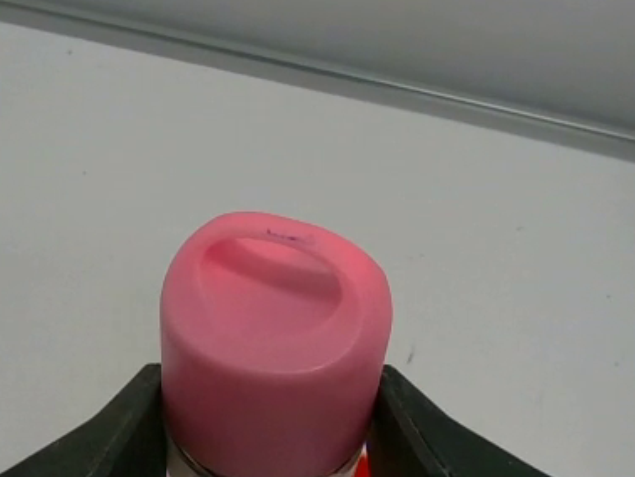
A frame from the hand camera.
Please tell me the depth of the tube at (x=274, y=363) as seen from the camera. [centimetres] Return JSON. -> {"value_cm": 10.9}
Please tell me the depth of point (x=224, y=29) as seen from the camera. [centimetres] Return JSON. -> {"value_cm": 59.9}
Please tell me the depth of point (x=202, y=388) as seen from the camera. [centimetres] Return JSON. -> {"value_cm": 11.3}
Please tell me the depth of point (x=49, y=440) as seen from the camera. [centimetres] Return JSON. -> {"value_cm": 34.8}
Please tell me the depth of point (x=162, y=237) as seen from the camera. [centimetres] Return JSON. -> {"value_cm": 43.9}
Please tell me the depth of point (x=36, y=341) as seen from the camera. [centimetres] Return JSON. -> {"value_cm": 38.4}
